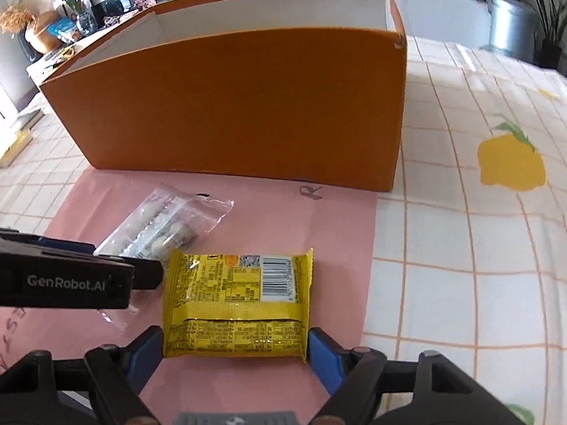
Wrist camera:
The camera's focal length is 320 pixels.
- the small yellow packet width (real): 0.067 meters
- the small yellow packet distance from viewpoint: 0.143 meters
